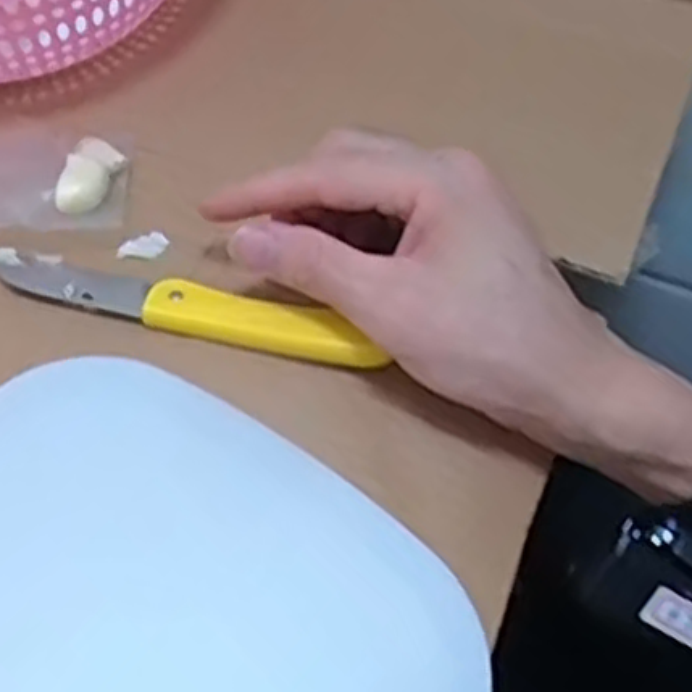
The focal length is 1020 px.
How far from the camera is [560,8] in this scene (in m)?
0.534

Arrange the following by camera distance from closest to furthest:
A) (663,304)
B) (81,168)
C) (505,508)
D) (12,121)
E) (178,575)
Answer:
(178,575) < (505,508) < (81,168) < (12,121) < (663,304)

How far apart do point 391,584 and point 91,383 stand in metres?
0.133

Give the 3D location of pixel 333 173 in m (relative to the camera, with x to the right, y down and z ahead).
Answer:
(-0.005, -0.064, 0.375)

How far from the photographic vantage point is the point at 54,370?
0.383 m

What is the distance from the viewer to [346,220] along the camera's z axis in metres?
0.384

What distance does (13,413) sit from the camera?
1.219 feet

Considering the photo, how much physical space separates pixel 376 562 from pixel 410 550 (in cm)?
1.2

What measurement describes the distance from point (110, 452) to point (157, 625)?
64 millimetres

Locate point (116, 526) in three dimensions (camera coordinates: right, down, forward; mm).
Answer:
(-80, 63, 355)

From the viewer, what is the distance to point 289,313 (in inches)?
15.61

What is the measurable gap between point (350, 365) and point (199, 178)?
132 mm

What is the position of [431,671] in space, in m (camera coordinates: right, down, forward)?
(0.027, 0.104, 0.333)

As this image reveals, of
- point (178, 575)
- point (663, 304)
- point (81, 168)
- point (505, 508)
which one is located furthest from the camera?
point (663, 304)

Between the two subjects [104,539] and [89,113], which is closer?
[104,539]

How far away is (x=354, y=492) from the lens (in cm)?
36.5

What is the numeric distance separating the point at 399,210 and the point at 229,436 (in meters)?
0.103

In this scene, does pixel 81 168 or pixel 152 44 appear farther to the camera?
pixel 152 44

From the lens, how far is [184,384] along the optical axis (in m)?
0.382

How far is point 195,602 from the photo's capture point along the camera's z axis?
34.5 centimetres

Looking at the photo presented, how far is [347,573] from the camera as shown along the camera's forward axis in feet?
1.154

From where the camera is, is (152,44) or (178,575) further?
(152,44)

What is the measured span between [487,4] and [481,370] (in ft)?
0.867
